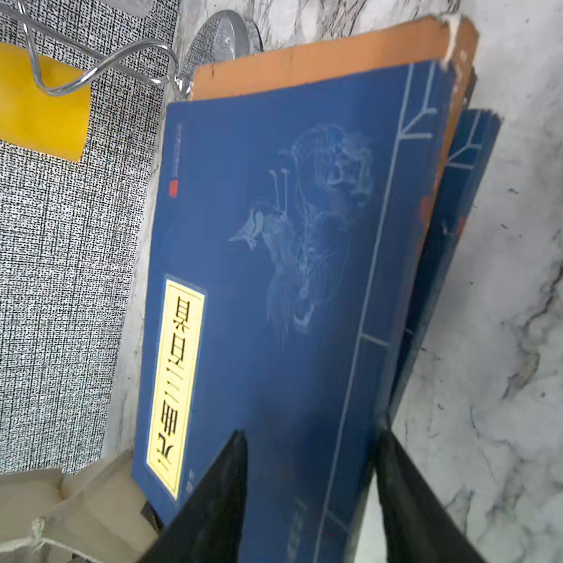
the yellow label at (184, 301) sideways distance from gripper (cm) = 6 to the left
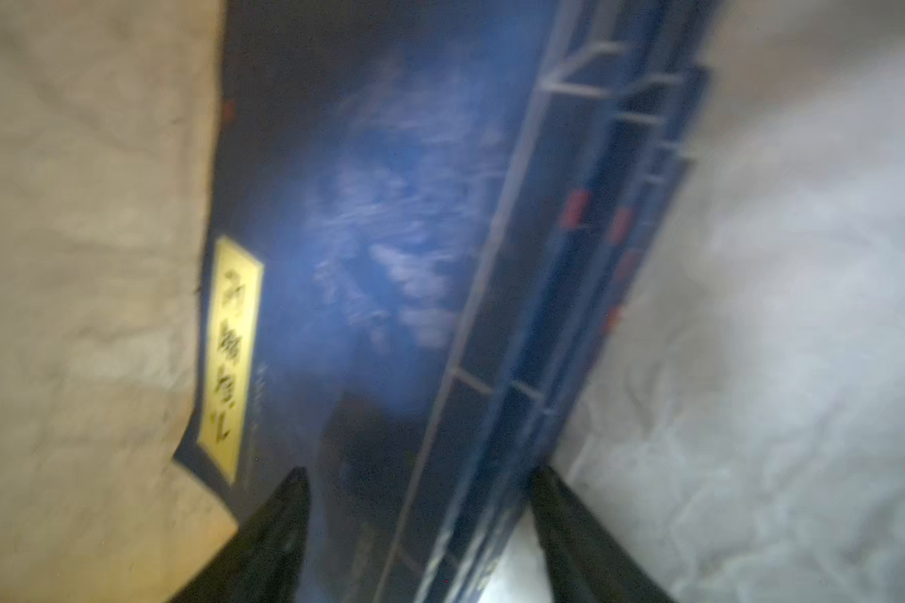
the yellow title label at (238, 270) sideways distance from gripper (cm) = 7 to the left
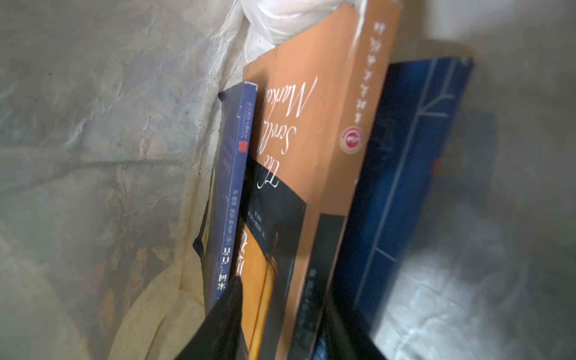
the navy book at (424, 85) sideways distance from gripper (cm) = 5 to the right
